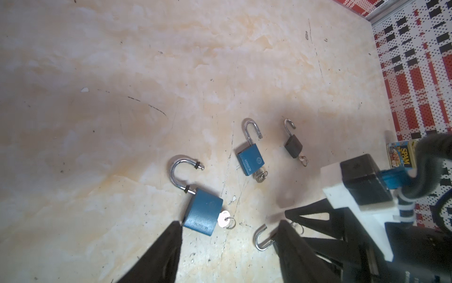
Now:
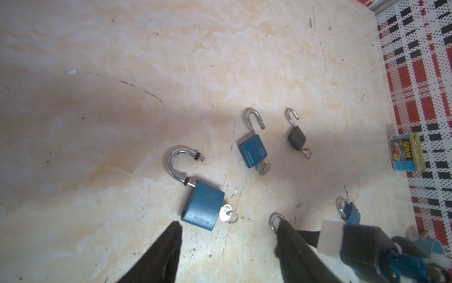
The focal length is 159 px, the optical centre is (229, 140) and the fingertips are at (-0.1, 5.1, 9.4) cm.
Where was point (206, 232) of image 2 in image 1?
[205, 238]
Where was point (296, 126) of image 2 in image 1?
[293, 134]
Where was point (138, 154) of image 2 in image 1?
[142, 163]
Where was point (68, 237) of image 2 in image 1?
[78, 241]
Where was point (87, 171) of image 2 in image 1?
[97, 180]
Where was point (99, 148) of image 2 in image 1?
[108, 159]
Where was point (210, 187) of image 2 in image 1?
[209, 195]
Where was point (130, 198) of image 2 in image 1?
[135, 204]
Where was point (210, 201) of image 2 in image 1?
[209, 208]
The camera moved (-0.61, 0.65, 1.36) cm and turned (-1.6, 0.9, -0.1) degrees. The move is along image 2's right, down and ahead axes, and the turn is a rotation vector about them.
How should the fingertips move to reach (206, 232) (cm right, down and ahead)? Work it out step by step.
In image 1: (205, 238)
Lens distortion: small
With the camera's turn undone = (205, 238) rotated by (1.6, -0.9, 0.1) degrees = (203, 232)
Disparity in x = 203 − 206 = -3 px, too small to triangulate
Depth ≈ 19.8 cm
Right of the camera ≈ -2.8 cm
Down from the camera ≈ 10.8 cm
From the fingertips = (right, down, depth) − fingertips = (-2.8, 10.8, 19.8) − (-0.1, 5.1, 9.4) = (-2.7, 5.7, 10.4) cm
Is that point where the fingertips would close? no
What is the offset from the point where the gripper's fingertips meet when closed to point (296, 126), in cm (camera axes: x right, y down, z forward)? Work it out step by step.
In image 1: (293, 134)
Lens distortion: small
With the camera's turn undone = (293, 134) rotated by (1.6, -0.9, 0.1) degrees = (290, 130)
Disparity in x = 290 − 296 = -6 px, too small to triangulate
Depth ≈ 28.8 cm
Right of the camera ≈ 12.2 cm
Down from the camera ≈ -2.4 cm
From the fingertips = (right, down, depth) − fingertips = (12.2, -2.4, 28.8) − (-0.1, 5.1, 9.4) = (12.3, -7.5, 19.4) cm
Is that point where the fingertips would close? no
